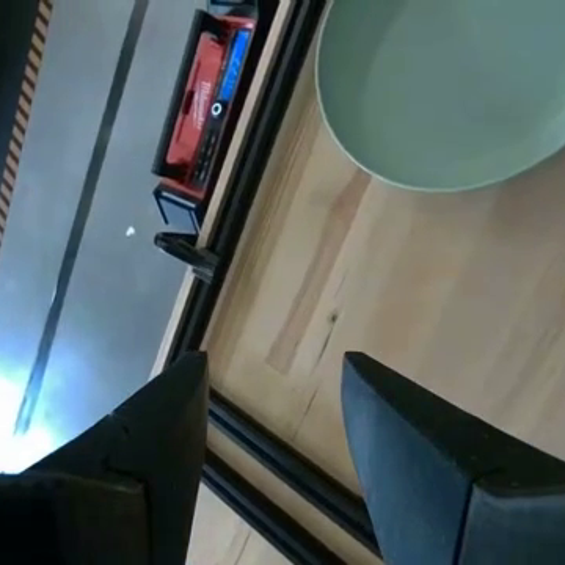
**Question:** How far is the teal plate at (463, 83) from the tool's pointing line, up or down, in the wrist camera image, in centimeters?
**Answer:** 6.8 centimeters up

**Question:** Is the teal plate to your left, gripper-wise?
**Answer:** no

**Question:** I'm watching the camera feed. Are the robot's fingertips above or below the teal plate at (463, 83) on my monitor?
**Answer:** below

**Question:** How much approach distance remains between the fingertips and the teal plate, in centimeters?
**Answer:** 27.9 centimeters

